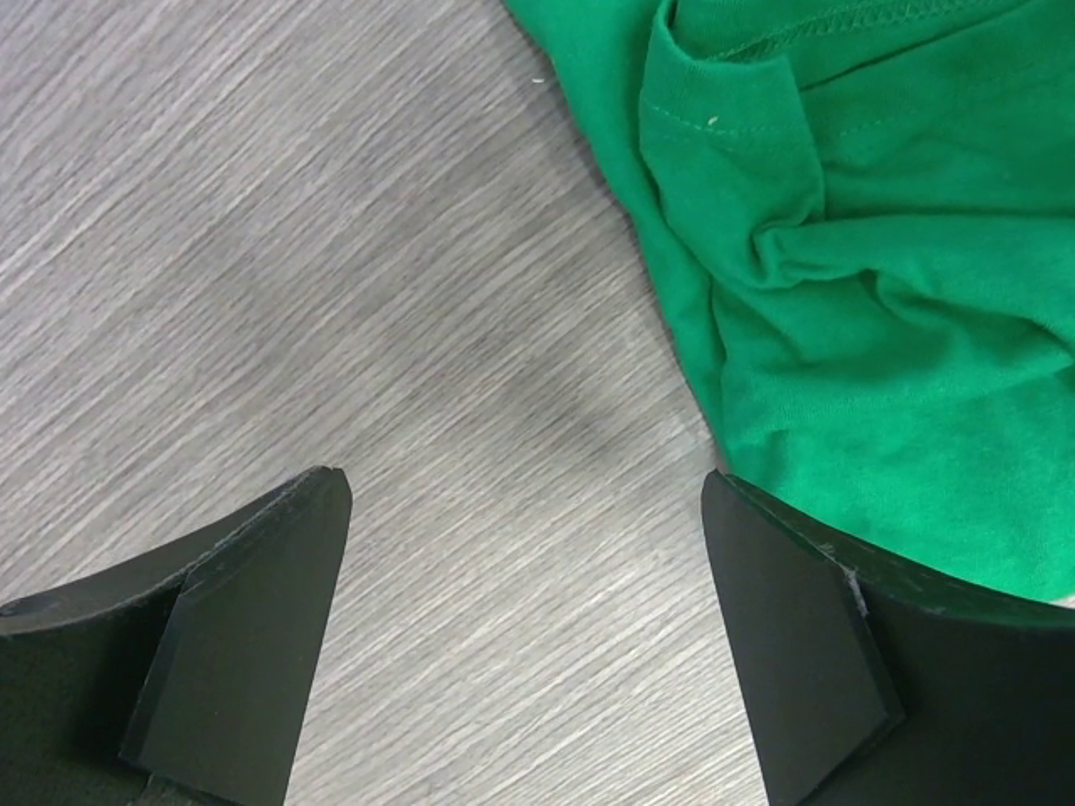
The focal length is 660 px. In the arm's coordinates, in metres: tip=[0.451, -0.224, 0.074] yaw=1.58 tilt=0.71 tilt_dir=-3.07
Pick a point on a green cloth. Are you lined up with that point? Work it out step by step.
Green cloth: pixel (842, 175)
Spot straight below the gripper: (536, 436)
Error right in the picture ~ 0.074 m
Error up in the picture ~ 0.071 m
Picture right, in the arm's axes = (cos(yaw), sin(yaw)) = (cos(1.58), sin(1.58)) = (-0.009, 1.000)
Picture up, in the arm's axes = (-sin(yaw), cos(yaw)) = (-1.000, -0.009)
Move = error right * picture right + error up * picture up = 0.074 * (-0.009, 1.000) + 0.071 * (-1.000, -0.009) = (-0.072, 0.073) m
Goal = tip + move = (0.451, -0.224) + (-0.072, 0.073) = (0.379, -0.151) m
Distance to move = sqrt((-0.072)**2 + 0.073**2) = 0.103 m
Lined up (within 0.02 m)? 0.103 >= 0.02, so no
